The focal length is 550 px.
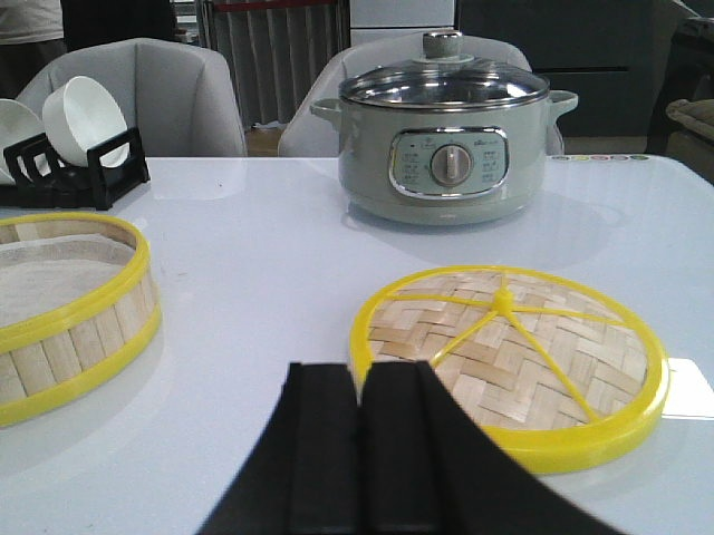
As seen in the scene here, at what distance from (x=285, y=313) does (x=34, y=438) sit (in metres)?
0.199

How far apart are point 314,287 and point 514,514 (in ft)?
1.469

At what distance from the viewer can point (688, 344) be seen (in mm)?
415

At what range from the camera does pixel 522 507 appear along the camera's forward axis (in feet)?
0.227

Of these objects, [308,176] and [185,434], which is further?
[308,176]

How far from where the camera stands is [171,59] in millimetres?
993

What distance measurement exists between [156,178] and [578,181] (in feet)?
1.949

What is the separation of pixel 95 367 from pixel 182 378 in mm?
59

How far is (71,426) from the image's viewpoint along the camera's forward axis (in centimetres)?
36.2

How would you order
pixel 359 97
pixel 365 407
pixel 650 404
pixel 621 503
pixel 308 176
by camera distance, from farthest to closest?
pixel 308 176, pixel 359 97, pixel 650 404, pixel 621 503, pixel 365 407

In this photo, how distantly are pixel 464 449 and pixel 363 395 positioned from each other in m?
0.028

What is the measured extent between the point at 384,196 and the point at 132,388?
314 millimetres

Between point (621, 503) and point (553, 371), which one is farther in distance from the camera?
point (553, 371)

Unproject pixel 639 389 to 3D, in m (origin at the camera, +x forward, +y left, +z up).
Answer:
(0.342, -0.177, -0.083)

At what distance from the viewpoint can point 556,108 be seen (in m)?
0.615

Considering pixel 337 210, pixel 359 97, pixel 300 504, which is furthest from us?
pixel 337 210

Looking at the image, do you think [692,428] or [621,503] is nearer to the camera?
[621,503]

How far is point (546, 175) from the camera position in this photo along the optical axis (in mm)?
761

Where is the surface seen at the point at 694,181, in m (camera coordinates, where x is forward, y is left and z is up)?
(0.724, -0.446, 0.096)

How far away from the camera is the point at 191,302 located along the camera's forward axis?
0.495 metres

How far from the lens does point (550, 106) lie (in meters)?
0.605

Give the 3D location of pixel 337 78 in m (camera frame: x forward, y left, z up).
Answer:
(0.979, 0.028, 0.313)

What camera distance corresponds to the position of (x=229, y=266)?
554 mm
